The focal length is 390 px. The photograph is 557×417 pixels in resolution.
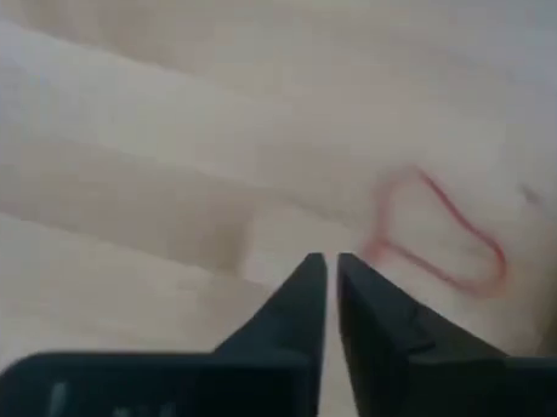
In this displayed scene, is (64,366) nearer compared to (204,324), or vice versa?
(64,366)

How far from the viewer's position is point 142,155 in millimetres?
198

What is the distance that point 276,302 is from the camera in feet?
0.239

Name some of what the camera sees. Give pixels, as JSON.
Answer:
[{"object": "thin red band", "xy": [437, 235]}]

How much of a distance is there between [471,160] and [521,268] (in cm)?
6.4

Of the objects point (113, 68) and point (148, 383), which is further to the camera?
point (113, 68)

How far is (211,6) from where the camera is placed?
186mm

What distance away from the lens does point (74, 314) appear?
21.3cm

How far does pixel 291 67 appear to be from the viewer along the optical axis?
18.9cm

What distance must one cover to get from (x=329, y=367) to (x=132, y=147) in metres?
0.155

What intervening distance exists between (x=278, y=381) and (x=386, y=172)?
6.83 inches

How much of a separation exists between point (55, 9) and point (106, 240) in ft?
0.374

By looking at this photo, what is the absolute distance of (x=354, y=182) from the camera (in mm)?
197

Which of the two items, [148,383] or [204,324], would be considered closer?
[148,383]

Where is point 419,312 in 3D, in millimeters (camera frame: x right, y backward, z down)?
(25, -70, 19)

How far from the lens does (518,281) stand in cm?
20.3

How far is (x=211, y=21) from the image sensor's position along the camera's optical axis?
0.187m

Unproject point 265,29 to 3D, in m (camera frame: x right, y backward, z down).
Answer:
(-0.006, -0.187, -0.085)
